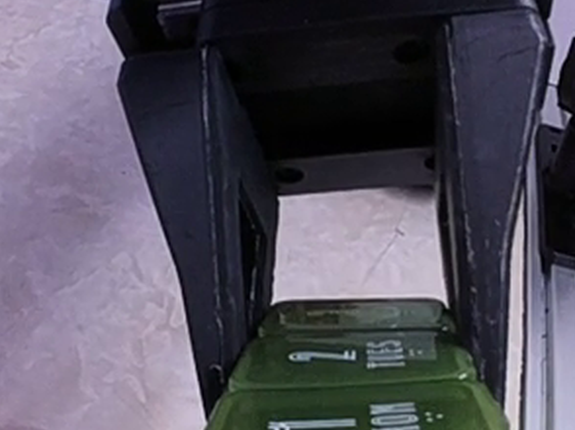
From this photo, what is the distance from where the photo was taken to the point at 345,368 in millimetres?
108

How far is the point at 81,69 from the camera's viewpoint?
0.60 m

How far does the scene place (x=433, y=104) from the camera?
153 mm

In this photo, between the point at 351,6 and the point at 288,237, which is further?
the point at 288,237

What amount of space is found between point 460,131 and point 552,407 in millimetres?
318

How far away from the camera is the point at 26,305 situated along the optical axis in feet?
1.27

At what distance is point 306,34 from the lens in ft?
0.44

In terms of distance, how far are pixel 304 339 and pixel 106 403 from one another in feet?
0.84

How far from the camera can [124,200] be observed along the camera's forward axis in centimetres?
47.5

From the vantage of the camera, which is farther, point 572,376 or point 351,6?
point 572,376

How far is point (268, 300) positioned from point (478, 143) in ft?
0.19

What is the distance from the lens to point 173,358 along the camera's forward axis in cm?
37.8

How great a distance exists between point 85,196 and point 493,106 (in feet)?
1.29

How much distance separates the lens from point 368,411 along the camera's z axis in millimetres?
93

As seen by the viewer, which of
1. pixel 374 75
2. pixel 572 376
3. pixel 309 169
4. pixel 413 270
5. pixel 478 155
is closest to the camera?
pixel 478 155

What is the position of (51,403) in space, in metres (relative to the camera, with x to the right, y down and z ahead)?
(-0.124, 0.100, 0.340)

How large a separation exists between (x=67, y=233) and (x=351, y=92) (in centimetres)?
33.2

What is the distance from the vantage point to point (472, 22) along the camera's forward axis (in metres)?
0.12

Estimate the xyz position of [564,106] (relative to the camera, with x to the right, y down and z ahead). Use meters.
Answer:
(0.210, -0.081, 0.492)

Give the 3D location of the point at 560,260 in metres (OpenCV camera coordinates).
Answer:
(0.200, 0.037, 0.484)

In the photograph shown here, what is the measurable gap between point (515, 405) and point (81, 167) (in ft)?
1.11

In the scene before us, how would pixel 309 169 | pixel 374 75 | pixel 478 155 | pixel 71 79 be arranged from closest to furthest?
pixel 478 155
pixel 374 75
pixel 309 169
pixel 71 79
